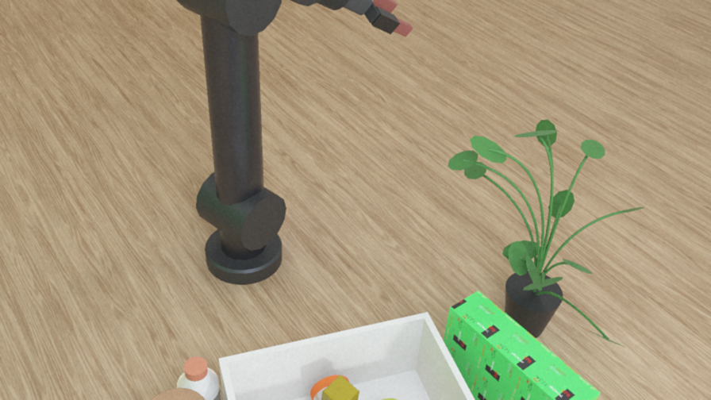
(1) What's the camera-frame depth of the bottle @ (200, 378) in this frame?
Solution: 91.2 centimetres
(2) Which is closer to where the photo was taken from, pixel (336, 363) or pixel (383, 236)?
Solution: pixel (336, 363)
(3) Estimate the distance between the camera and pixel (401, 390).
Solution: 104.5 centimetres
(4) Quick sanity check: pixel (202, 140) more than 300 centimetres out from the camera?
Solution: no
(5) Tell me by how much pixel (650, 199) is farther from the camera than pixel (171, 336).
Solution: 34.2 centimetres
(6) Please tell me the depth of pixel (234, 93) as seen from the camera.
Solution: 99.2 centimetres
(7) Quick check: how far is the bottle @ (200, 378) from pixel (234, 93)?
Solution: 39.2 centimetres
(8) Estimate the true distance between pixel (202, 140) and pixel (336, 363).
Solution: 70.5 centimetres
